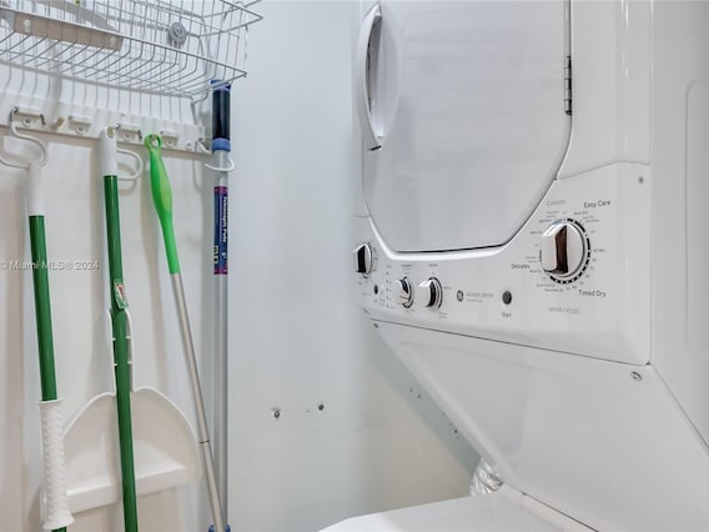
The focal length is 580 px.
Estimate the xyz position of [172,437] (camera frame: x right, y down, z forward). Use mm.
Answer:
(-432, 408, 1376)

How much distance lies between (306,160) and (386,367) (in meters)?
0.65

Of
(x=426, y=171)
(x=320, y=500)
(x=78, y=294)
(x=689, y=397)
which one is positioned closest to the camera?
(x=689, y=397)

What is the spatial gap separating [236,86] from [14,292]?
739 millimetres

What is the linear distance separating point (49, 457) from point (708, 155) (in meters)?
1.26

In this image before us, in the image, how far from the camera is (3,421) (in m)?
1.21

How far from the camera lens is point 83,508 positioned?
1236 mm

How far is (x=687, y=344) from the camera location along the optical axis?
0.77m

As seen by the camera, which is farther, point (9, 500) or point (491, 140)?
point (9, 500)

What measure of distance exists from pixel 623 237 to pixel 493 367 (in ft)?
1.28

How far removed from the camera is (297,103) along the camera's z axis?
5.35 feet

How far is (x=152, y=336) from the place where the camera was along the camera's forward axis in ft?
4.61

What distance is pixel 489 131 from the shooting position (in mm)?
924

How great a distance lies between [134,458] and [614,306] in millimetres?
1084

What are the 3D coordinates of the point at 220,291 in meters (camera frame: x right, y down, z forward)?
(-0.33, 0.06, 1.44)

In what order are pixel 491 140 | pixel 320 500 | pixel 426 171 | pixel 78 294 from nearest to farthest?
pixel 491 140, pixel 426 171, pixel 78 294, pixel 320 500

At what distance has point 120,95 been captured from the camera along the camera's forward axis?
137 cm

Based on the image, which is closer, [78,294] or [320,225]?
[78,294]

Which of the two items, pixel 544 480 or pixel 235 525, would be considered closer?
pixel 544 480

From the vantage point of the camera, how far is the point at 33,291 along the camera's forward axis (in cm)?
125

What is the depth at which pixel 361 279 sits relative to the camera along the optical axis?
4.43 ft

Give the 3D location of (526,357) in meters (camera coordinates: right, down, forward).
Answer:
(0.27, 0.14, 0.92)

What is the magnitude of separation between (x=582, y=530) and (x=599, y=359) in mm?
498
